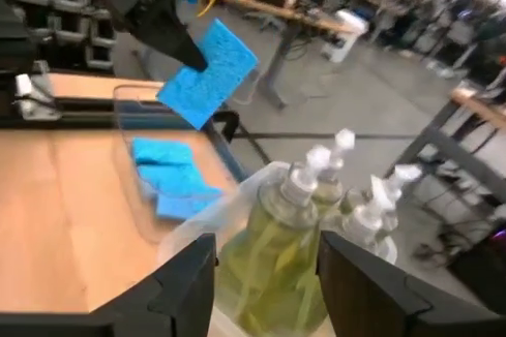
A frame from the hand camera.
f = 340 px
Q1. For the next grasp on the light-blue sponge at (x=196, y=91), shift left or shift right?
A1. left

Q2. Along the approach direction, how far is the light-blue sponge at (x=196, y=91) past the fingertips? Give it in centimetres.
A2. 30.1cm

